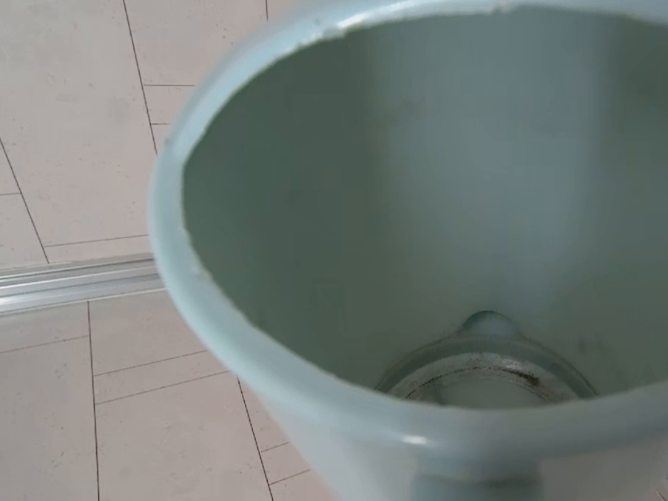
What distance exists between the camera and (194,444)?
486 mm

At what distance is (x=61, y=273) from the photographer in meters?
0.650

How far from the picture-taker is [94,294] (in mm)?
656

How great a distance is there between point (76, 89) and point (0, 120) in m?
0.070

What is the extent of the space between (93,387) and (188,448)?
12.6 centimetres

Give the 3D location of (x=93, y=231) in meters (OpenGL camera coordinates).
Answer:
(-0.255, 0.012, -0.653)

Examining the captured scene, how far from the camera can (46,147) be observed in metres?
0.602

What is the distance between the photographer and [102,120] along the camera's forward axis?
23.76 inches

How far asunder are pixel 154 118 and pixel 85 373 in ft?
0.841

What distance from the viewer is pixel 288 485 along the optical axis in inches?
17.45

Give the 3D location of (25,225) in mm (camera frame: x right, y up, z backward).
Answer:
(-307, 17, -630)

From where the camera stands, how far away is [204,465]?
467mm

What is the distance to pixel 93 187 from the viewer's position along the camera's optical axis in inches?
24.86

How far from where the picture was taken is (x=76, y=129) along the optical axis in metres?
0.601

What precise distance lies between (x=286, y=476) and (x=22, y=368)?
11.47 inches

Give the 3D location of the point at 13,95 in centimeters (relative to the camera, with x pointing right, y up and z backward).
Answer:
(-27.9, 12.6, -57.3)
